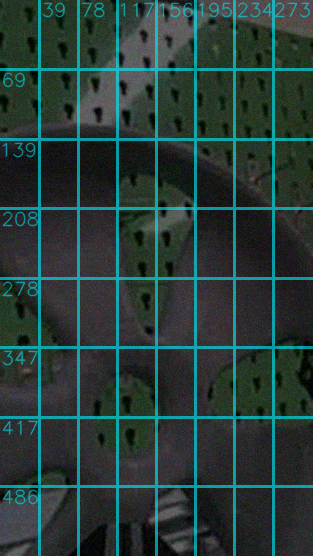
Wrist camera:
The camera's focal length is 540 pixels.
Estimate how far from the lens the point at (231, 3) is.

115.4 cm

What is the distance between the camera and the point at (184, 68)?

95.3 cm

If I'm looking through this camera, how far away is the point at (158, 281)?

85.4 cm

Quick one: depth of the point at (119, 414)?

78.2 cm

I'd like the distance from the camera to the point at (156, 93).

91.5 cm

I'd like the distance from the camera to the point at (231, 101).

99.6 cm

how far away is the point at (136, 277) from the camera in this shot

83.6 cm

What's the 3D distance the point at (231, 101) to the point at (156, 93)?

15.7 cm

